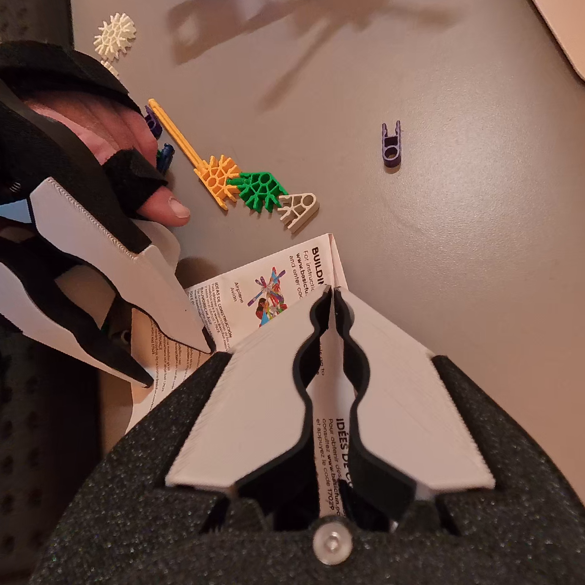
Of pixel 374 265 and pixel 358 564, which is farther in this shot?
pixel 374 265

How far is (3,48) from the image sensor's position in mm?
160

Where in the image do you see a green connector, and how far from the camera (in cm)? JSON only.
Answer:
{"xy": [260, 190], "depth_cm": 21.4}

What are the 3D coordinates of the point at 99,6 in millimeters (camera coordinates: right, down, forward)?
(-160, -243, 345)

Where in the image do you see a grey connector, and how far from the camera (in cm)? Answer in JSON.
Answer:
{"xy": [300, 208], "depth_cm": 20.1}

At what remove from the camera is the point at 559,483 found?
0.179 feet

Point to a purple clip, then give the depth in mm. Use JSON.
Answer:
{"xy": [391, 142], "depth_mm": 189}

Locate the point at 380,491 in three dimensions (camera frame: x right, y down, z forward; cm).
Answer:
(1.9, 4.3, 6.7)

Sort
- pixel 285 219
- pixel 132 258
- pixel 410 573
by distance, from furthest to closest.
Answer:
pixel 285 219 > pixel 132 258 > pixel 410 573

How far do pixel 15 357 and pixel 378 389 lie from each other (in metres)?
0.254

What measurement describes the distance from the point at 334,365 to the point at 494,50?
18.4 centimetres

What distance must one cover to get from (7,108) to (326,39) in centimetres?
17.9

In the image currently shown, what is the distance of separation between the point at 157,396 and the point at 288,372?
0.148m

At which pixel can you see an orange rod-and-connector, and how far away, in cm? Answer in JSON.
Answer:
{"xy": [211, 168], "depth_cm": 23.4}

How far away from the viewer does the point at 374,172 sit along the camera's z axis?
0.624 ft

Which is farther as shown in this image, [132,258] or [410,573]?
[132,258]

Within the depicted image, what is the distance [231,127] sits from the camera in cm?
24.5

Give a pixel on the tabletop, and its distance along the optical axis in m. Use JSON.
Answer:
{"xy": [501, 270], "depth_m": 0.148}

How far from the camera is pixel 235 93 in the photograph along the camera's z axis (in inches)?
9.89

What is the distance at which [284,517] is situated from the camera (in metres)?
0.148

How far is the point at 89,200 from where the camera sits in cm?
14.9

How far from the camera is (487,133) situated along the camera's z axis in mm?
169
